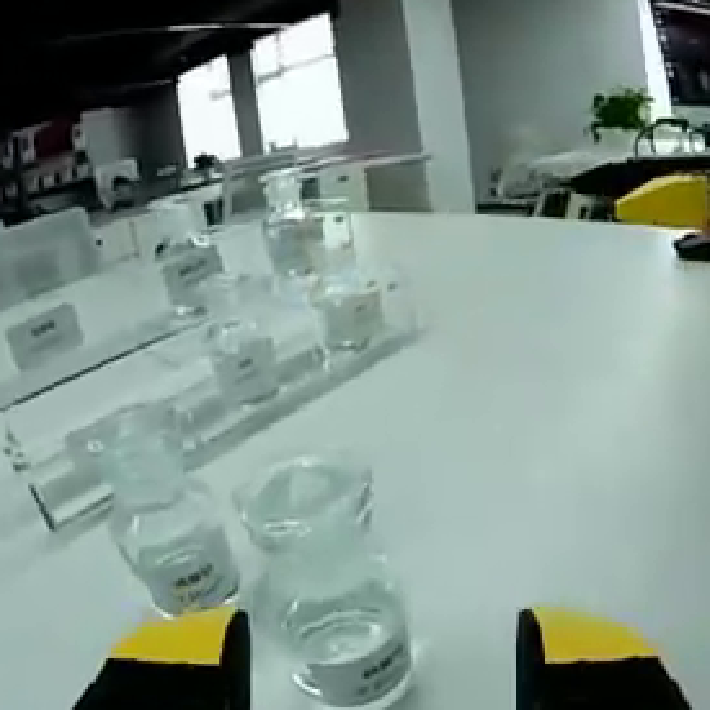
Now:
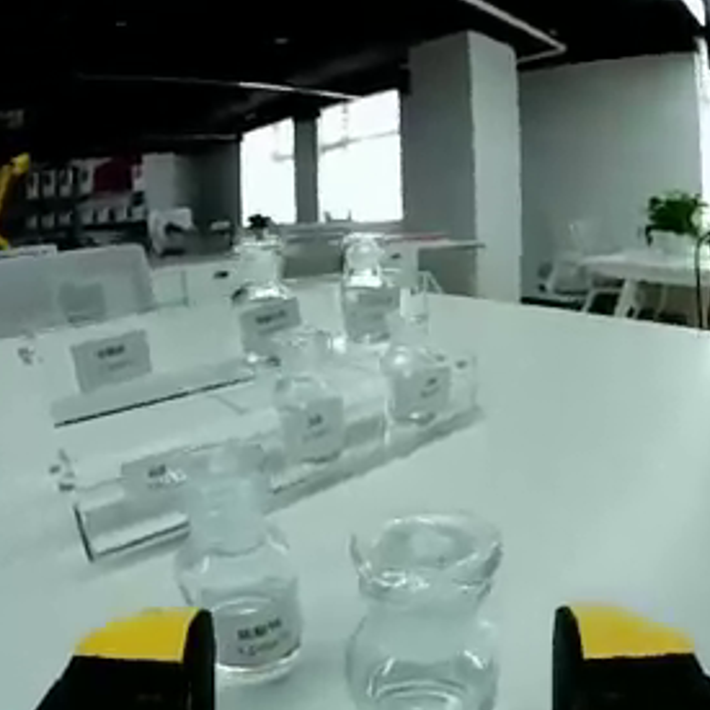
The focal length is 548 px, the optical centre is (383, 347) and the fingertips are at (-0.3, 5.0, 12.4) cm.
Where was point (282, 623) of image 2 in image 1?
[214, 568]
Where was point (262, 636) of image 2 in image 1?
[197, 582]
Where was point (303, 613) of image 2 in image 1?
[234, 556]
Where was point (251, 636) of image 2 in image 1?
[187, 583]
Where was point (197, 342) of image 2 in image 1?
[125, 303]
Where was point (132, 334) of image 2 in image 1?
[61, 308]
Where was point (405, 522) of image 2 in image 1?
[287, 467]
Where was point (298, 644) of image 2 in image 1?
[236, 585]
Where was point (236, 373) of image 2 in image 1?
[168, 326]
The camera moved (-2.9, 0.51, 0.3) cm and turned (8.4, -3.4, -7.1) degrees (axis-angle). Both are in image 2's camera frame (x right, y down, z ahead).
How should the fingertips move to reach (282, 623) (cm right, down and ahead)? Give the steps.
In image 1: (214, 568)
Lens distortion: too large to triangulate
Depth ~ 18.2 cm
Right of the camera ~ -3.7 cm
Down from the camera ~ 10.2 cm
Offset = (right, down, depth) - fingertips = (-3.7, 10.2, 18.2) - (-0.3, 5.0, 12.4) = (-3.4, 5.2, 5.8) cm
Between the fingers? no
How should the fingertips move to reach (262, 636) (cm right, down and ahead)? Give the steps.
In image 1: (197, 582)
Lens distortion: too large to triangulate
Depth ~ 17.6 cm
Right of the camera ~ -4.4 cm
Down from the camera ~ 10.5 cm
Offset = (right, down, depth) - fingertips = (-4.4, 10.5, 17.6) - (-0.3, 5.0, 12.4) = (-4.1, 5.5, 5.2) cm
Between the fingers? no
